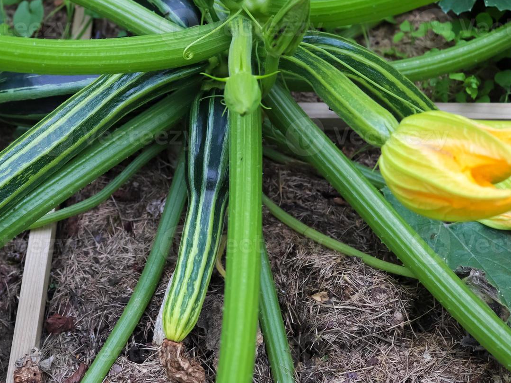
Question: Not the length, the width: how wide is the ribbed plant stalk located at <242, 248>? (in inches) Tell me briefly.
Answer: Something like 0.9 in.

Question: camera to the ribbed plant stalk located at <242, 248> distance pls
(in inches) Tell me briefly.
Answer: About 20.4 in from the camera.

